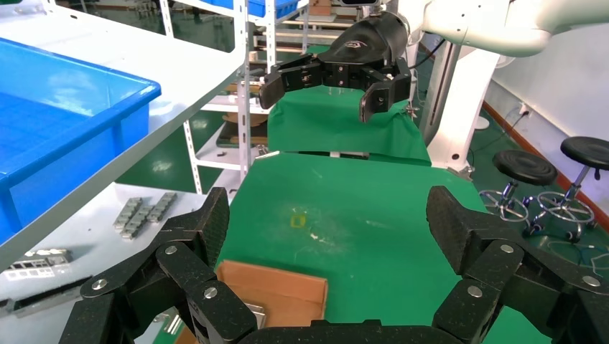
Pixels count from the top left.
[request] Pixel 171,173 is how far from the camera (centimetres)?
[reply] about 229.4 cm
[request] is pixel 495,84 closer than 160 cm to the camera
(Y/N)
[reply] N
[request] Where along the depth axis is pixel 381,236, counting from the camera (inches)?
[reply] about 25.6 in
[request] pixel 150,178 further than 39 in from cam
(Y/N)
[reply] Y
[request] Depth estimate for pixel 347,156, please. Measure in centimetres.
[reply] about 149.7 cm
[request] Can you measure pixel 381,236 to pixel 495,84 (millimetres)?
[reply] about 3810 mm
